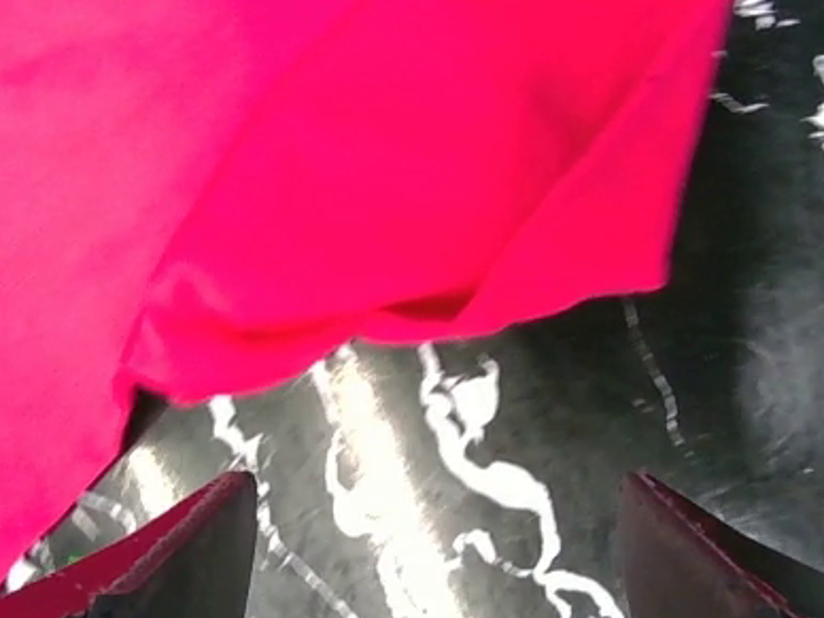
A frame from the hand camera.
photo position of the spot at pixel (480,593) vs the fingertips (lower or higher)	Lower.
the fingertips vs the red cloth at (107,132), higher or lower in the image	Lower.
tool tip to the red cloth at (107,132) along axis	121 mm.
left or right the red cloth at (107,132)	Left.
